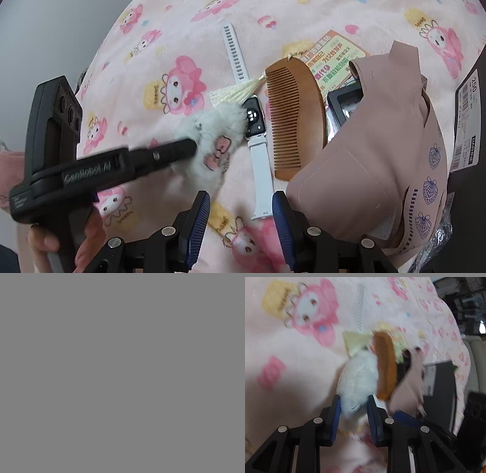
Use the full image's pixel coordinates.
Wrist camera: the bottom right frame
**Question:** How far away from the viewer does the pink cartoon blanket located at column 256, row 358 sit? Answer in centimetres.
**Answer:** 7.2

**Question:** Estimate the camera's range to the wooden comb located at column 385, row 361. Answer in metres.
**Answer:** 0.207

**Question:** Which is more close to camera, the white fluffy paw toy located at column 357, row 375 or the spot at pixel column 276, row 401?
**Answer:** spot at pixel column 276, row 401

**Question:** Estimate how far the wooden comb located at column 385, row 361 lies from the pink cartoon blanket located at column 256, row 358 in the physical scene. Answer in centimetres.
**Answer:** 18.9

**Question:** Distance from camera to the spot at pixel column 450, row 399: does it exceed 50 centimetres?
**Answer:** no

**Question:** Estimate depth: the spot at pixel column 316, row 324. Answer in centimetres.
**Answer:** 12.1

